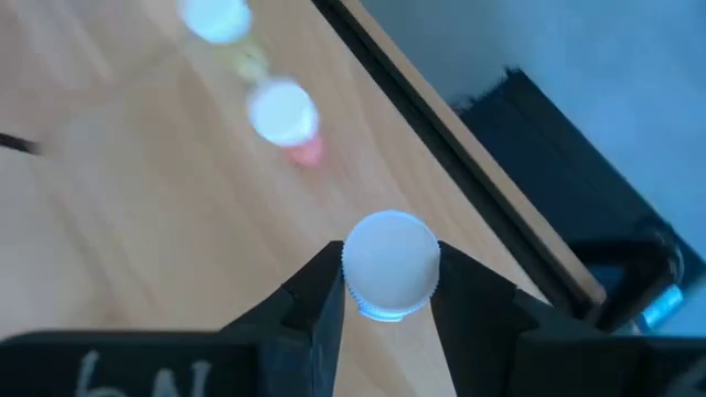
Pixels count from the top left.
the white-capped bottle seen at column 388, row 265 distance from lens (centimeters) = 9.2
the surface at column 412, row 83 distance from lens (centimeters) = 23.9
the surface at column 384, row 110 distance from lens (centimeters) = 21.2
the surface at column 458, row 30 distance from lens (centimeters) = 104.9
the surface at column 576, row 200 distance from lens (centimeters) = 56.2
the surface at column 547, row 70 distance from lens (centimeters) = 101.9
